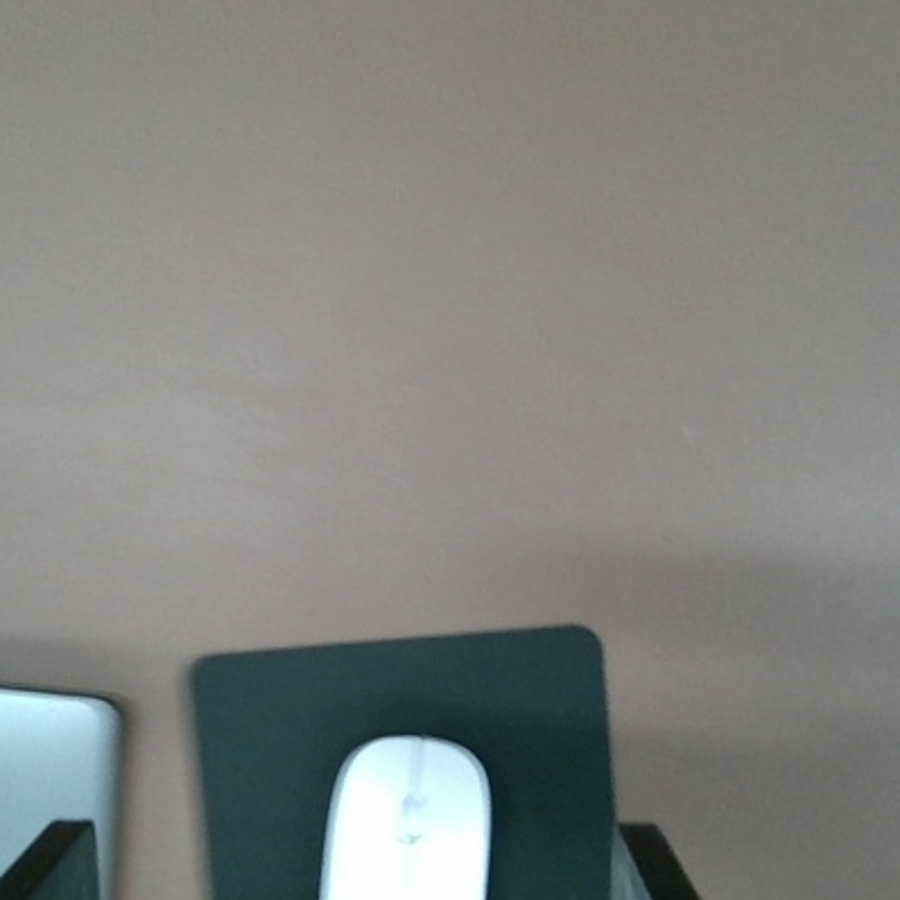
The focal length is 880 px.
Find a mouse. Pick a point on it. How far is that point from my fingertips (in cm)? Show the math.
Where the fingertips would meet: pixel (354, 870), depth: about 16.4 cm
Mouse: pixel (403, 885), depth: about 31.2 cm
Forward = object depth - fingertip depth = 31.2 - 16.4 = 14.8 cm
Right of the fingertips: about 0.8 cm
Down from the fingertips: about 6.1 cm
Distance = sqrt(forward^2 + right^2 + down^2) = sqrt(14.8^2 + 0.8^2 + 6.1^2) = 16.0 cm
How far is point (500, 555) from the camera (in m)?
0.330
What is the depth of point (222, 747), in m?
0.336
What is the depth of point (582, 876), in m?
0.330
